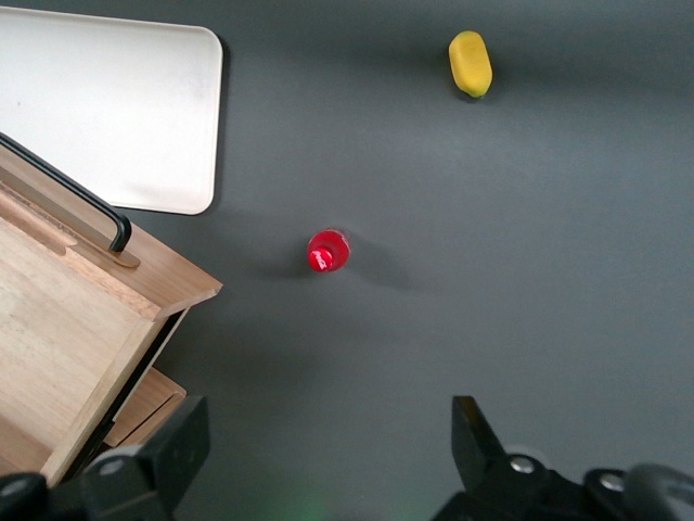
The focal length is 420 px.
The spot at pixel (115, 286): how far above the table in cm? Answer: 32.1 cm.
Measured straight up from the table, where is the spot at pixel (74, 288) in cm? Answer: 23.6 cm.
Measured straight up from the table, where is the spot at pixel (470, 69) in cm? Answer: 4.0 cm.
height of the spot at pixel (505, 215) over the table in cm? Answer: 0.0 cm.
